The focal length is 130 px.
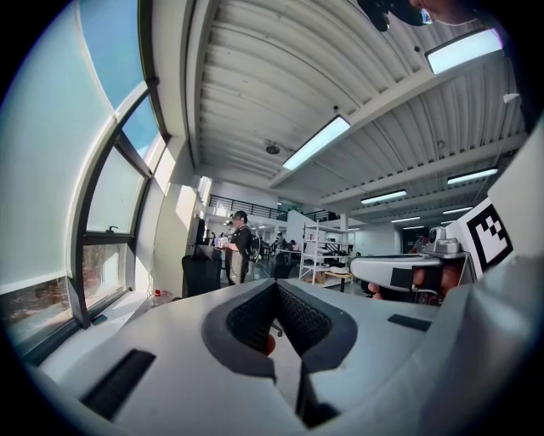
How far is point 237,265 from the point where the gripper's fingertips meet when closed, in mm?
1712

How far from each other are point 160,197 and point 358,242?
609.0cm

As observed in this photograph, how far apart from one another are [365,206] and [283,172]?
3.271 m

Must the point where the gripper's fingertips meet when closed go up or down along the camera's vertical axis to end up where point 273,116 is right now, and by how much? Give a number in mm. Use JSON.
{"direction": "up", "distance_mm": 1333}

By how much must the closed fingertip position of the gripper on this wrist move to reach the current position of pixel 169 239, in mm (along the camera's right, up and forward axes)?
(-1256, -240, 1176)

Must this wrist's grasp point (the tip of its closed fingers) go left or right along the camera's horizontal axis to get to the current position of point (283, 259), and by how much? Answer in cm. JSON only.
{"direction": "right", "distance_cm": 12.1}

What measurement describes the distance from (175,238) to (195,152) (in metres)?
1.530

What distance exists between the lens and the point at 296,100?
1150mm

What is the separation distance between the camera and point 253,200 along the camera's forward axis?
4.645 meters

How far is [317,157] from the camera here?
210.1 cm

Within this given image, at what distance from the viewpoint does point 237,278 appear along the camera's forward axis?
5.260 ft

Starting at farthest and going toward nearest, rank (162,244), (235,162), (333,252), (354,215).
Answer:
(354,215) > (333,252) > (235,162) > (162,244)

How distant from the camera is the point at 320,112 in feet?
4.145

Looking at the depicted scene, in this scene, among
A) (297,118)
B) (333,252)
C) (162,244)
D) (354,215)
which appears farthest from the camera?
(354,215)

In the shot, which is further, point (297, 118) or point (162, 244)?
point (297, 118)

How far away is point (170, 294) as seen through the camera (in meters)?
1.161

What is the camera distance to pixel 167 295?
44.18 inches

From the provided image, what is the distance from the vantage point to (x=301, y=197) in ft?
11.688

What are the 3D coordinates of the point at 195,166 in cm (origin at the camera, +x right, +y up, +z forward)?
(-166.3, 104.4, 239.0)

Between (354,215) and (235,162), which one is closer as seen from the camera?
(235,162)

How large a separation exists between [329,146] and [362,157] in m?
0.927

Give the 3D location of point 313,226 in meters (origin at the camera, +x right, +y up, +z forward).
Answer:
(1.123, -0.299, 3.481)

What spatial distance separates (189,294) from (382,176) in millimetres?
3835

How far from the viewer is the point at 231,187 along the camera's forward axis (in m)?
4.684

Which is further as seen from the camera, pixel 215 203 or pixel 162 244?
pixel 215 203

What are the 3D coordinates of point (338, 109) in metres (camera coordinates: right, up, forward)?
(0.775, 1.252, 1.156)

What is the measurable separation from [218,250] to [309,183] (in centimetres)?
261.3
